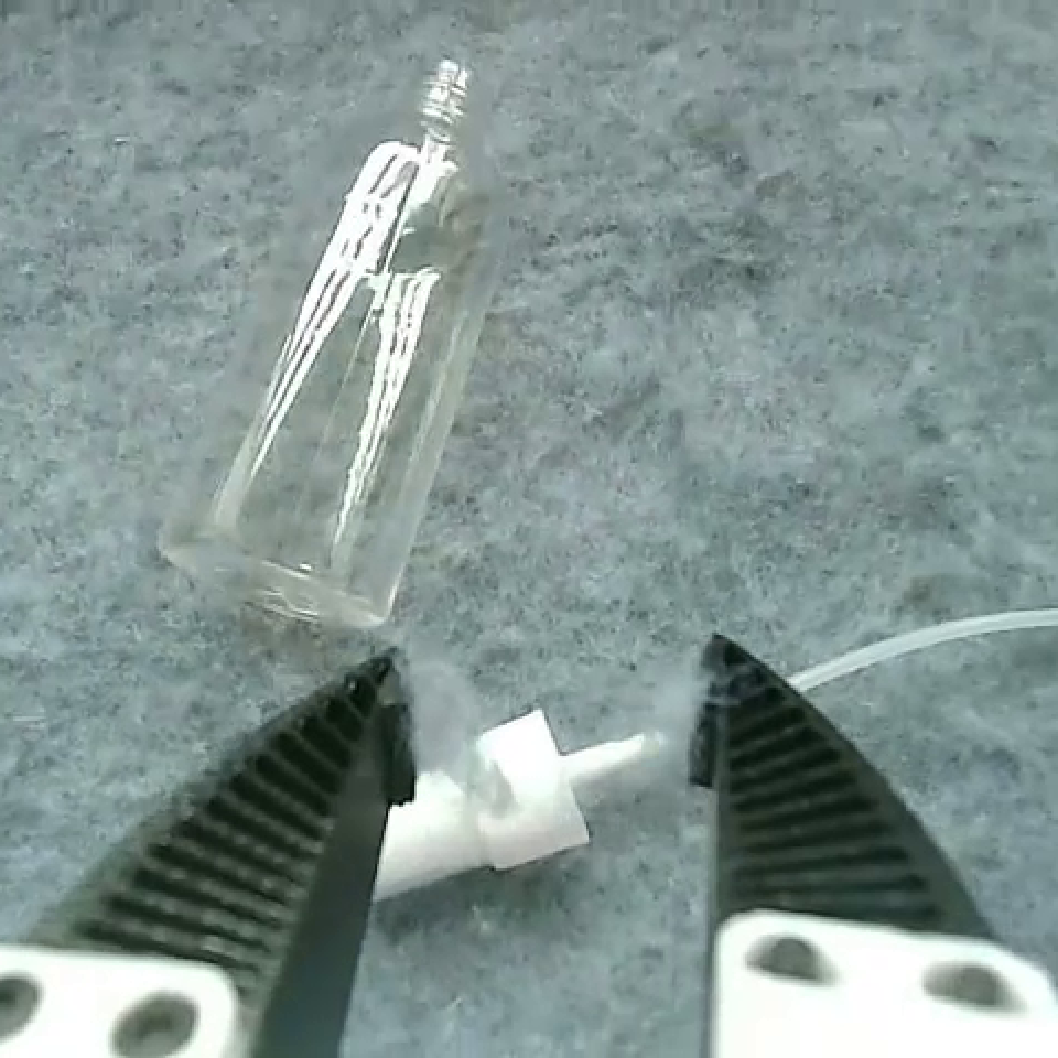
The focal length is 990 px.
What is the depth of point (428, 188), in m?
0.22
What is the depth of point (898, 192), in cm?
21.2
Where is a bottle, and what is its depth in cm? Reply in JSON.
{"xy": [307, 527], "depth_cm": 19.7}
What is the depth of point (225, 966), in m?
0.08
